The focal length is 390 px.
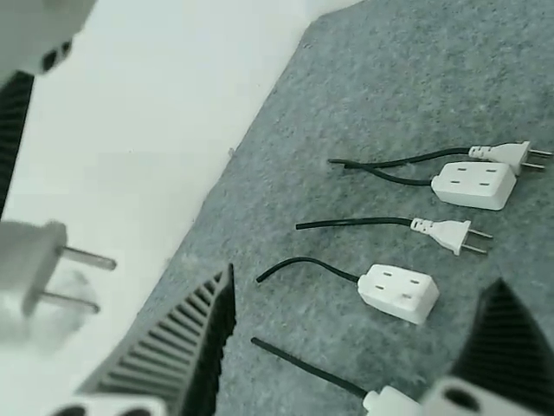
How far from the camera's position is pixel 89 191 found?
450mm

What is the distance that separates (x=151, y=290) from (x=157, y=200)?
0.377 feet

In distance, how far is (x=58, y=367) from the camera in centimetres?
43.9

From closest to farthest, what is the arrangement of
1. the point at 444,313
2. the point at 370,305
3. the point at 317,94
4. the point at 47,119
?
the point at 444,313, the point at 370,305, the point at 47,119, the point at 317,94

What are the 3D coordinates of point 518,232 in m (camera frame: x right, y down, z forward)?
(0.152, 0.016, 0.245)

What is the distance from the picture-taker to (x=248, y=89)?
1.891 feet

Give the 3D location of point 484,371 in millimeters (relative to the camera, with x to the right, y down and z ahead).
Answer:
(43, 33, 80)

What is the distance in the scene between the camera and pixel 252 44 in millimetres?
573

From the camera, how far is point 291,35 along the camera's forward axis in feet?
2.03

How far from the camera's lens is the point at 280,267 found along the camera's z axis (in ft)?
1.18

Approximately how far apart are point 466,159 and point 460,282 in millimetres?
100

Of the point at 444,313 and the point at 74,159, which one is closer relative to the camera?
the point at 444,313

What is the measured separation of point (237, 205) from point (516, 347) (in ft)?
1.31

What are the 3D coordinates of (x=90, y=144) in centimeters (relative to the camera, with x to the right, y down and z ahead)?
(-20.9, -7.2, 44.8)

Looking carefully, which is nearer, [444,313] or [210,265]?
[444,313]

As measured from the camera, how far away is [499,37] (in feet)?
1.13

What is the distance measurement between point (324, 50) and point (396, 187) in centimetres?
29.1

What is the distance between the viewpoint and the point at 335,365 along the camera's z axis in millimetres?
276

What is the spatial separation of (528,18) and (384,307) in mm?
279

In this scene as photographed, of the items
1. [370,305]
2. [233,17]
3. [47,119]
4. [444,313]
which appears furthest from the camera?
[233,17]

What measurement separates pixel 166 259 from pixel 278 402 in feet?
0.91

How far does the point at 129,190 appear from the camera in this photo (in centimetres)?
48.0

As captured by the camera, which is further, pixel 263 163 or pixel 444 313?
pixel 263 163
